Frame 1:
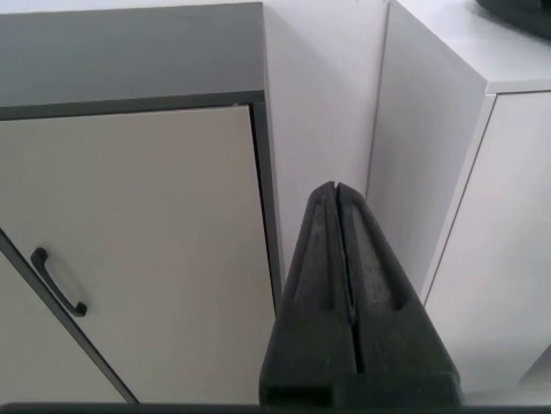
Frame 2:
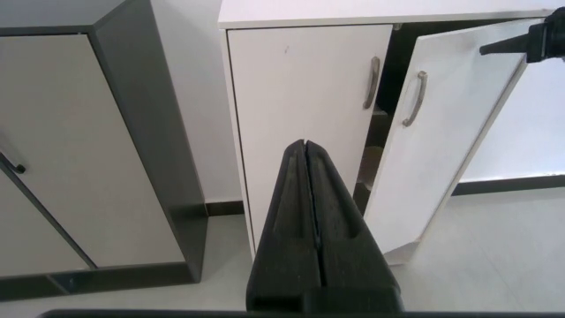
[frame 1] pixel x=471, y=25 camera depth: 36.2 cm
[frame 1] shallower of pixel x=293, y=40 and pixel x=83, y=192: Pixel x=83, y=192
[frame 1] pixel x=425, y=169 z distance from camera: 39.5 cm
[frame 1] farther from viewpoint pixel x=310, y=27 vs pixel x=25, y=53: Pixel x=310, y=27
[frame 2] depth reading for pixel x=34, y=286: 81.7 cm
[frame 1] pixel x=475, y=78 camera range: 28.0 cm
